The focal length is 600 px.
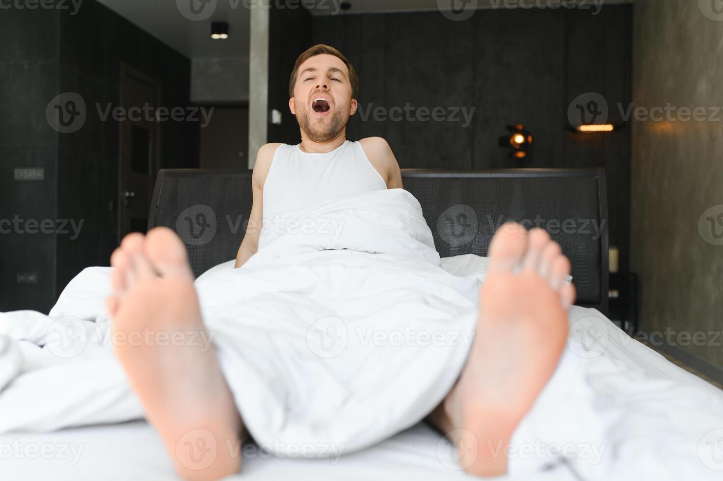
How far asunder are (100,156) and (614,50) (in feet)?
14.0

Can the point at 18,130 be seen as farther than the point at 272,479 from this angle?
Yes

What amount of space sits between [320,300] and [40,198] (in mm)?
4046

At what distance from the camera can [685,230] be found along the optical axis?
11.3ft

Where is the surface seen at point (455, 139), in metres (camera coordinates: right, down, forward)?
(0.80, -0.86, 5.09)

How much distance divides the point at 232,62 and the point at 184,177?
4618 millimetres

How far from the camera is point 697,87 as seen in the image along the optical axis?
3.34 m

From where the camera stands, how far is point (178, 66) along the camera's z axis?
21.0ft

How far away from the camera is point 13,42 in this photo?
4422 millimetres

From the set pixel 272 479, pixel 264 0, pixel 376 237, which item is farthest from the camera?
pixel 264 0

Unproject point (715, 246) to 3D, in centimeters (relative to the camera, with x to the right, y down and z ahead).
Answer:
(179, 3, 304)

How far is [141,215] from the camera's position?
5.55 m

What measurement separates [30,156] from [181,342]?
14.5 ft

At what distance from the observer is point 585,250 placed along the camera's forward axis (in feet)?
7.02

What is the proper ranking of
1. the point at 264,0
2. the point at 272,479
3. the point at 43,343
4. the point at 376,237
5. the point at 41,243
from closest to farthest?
the point at 272,479, the point at 43,343, the point at 376,237, the point at 264,0, the point at 41,243

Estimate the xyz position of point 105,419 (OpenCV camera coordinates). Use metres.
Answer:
(-0.33, 0.23, 0.78)

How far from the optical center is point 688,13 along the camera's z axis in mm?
3504

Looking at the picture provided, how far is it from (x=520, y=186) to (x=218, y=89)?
510 cm

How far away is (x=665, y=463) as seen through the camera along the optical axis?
2.27 ft

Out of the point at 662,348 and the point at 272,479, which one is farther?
the point at 662,348

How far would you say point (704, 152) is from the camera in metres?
3.21

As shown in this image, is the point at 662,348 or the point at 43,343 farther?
the point at 662,348

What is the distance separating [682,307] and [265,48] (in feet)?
9.62
